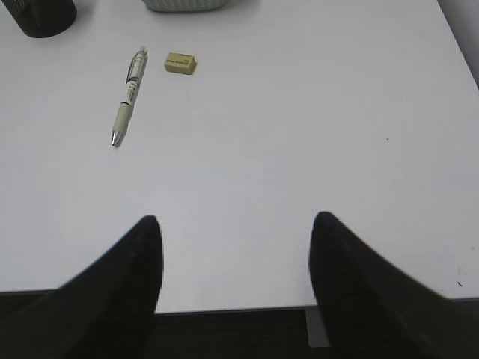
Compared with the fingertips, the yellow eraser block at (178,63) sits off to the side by 62 millimeters to the left.
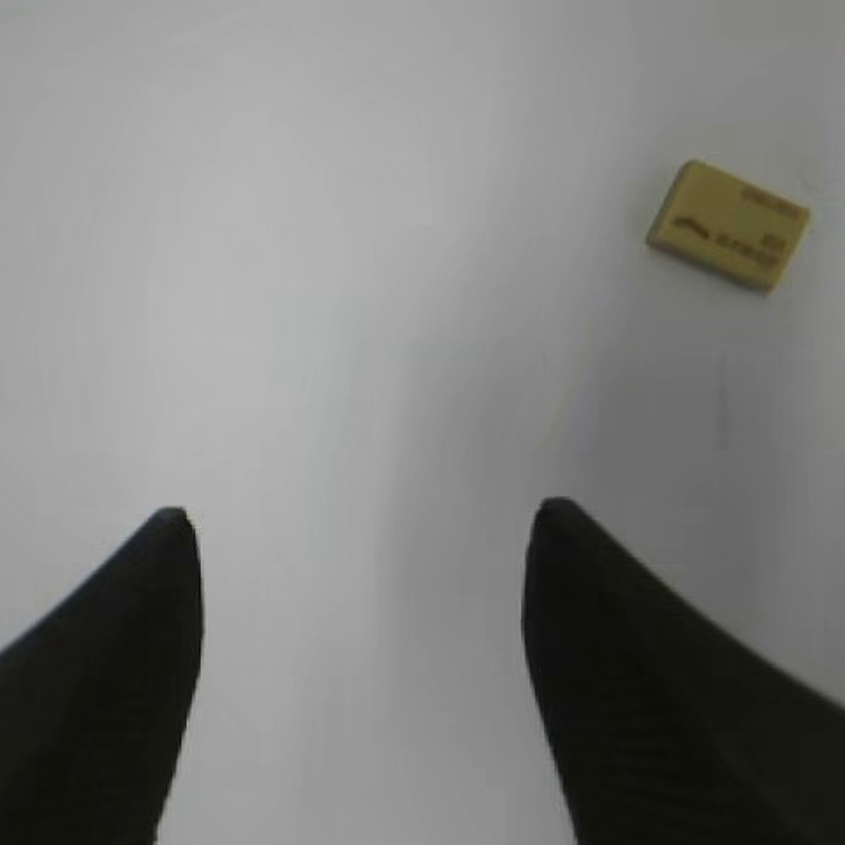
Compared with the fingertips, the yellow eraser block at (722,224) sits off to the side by 86 millimeters to the right.
